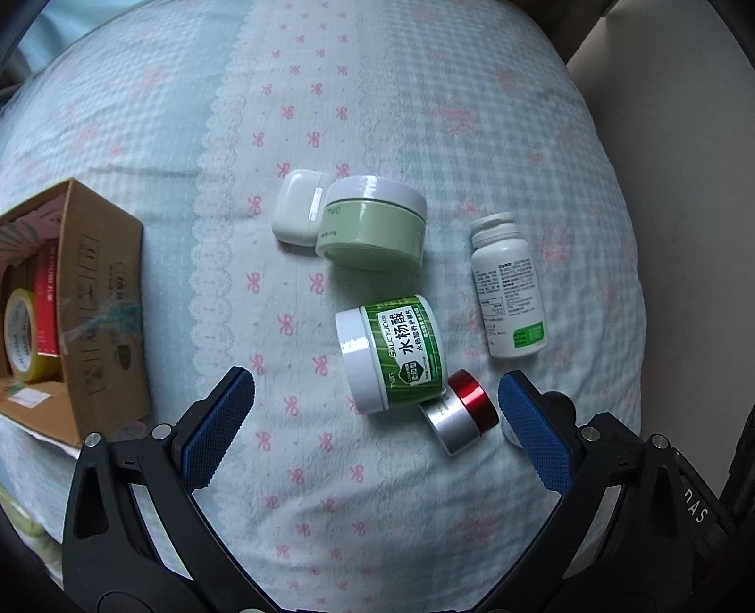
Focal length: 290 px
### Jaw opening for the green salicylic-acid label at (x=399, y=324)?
33 mm.

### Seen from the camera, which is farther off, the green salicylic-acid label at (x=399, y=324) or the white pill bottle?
The white pill bottle.

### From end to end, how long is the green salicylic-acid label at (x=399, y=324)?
63 mm.

